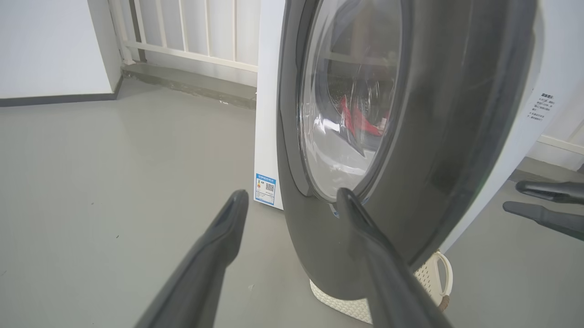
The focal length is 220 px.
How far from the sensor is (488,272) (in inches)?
25.16

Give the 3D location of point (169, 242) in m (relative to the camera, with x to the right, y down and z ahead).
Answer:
(-0.344, 0.230, 0.621)

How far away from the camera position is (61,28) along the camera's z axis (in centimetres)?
100.5

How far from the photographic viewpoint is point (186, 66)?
1.45 meters

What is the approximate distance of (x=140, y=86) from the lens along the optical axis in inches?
59.73

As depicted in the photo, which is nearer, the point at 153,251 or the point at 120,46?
the point at 153,251

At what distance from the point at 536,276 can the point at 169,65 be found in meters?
2.04

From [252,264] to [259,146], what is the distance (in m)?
0.32

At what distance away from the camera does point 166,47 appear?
1327mm

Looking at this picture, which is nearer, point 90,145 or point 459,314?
point 459,314

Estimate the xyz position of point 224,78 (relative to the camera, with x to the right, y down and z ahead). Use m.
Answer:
(-0.434, -0.534, 1.431)

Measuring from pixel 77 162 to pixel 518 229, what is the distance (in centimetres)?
170.3

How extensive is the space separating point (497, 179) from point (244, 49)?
1.25 m

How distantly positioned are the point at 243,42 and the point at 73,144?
941mm

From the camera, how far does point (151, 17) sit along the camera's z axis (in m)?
1.25

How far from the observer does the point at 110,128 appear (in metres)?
1.05

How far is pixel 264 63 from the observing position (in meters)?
0.50

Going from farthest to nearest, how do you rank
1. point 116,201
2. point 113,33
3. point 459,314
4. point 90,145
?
1. point 113,33
2. point 90,145
3. point 116,201
4. point 459,314

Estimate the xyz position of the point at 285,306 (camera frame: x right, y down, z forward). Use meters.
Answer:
(-0.013, 0.344, 0.519)

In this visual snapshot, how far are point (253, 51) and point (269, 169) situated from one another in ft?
2.82

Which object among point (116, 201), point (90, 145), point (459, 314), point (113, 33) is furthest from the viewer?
point (113, 33)

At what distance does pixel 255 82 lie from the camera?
4.595 feet

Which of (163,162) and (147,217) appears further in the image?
(163,162)
